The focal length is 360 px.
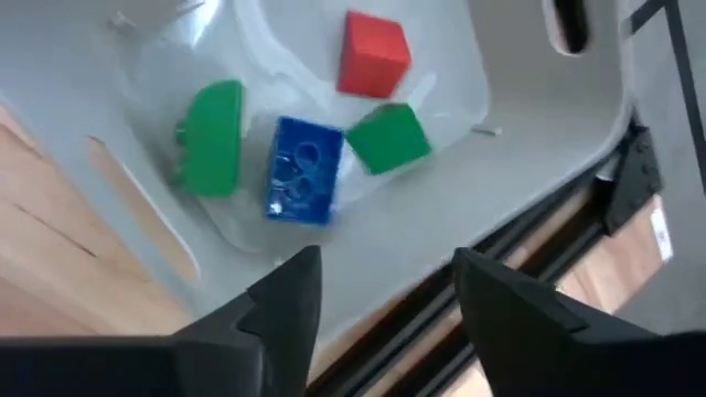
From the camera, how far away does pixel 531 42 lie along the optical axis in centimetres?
17.4

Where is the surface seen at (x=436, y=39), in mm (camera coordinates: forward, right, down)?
(196, 43, -89)

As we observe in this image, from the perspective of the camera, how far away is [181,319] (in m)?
0.189

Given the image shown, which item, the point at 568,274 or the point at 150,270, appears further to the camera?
the point at 568,274

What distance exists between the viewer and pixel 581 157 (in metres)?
0.157

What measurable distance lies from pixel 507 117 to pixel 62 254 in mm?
234

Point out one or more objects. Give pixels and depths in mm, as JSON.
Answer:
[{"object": "blue brick", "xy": [303, 171], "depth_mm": 162}, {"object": "red cube", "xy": [373, 54], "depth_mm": 169}, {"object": "black frame rail", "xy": [576, 245], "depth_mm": 277}]

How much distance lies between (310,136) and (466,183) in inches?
3.11

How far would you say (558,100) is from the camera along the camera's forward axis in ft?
0.579

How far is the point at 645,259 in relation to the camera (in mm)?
337

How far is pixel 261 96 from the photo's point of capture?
6.79 inches

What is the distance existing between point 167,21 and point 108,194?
81mm

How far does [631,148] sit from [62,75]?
1.125ft

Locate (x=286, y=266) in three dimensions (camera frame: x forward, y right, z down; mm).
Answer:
(91, -18, 17)

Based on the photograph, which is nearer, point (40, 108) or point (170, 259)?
point (40, 108)

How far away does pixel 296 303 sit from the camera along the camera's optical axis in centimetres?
8.2

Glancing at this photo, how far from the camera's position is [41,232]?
0.512ft

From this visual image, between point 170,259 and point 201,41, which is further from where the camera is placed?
point 170,259
